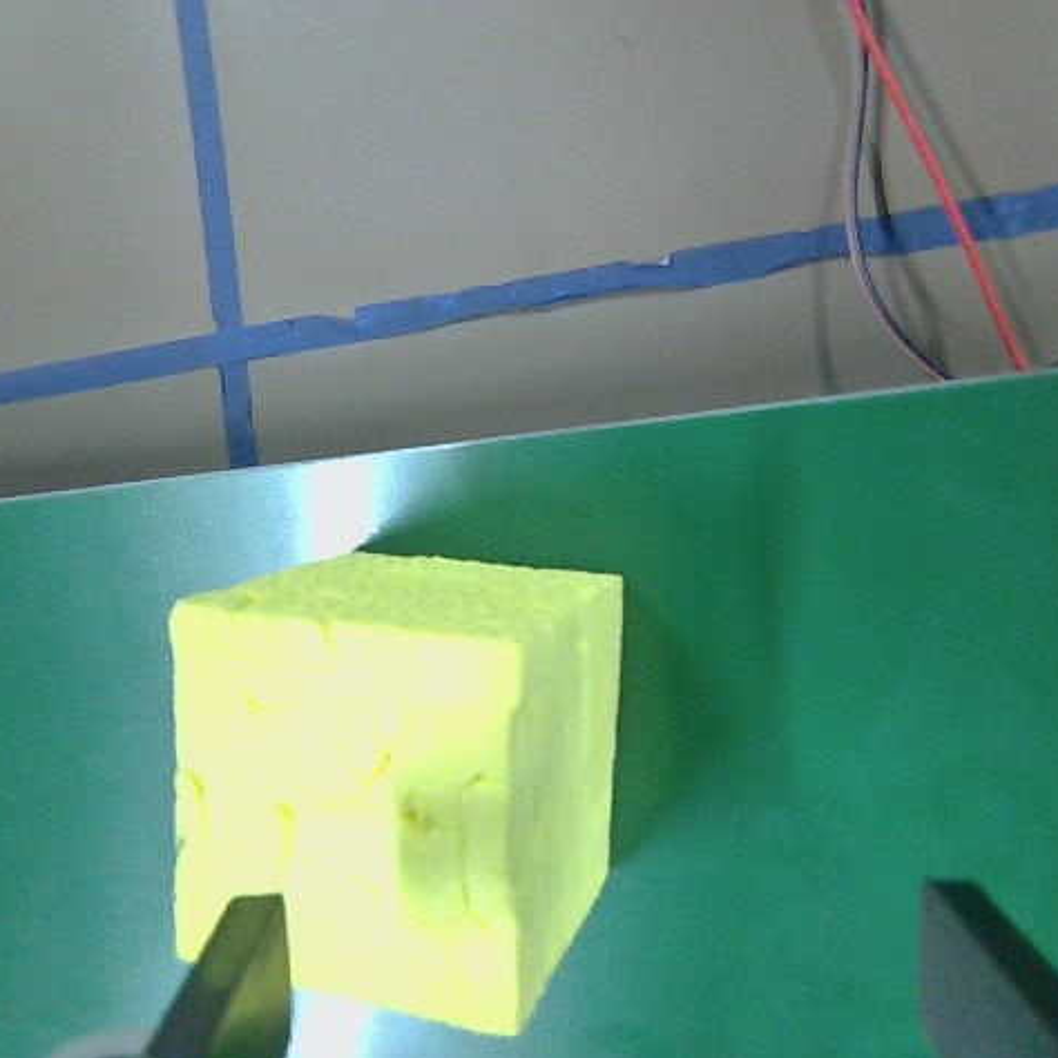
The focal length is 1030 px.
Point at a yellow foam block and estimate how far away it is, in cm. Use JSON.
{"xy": [398, 719], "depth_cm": 16.0}
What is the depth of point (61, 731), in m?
0.247
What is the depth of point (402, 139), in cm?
28.1
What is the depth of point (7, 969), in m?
0.255
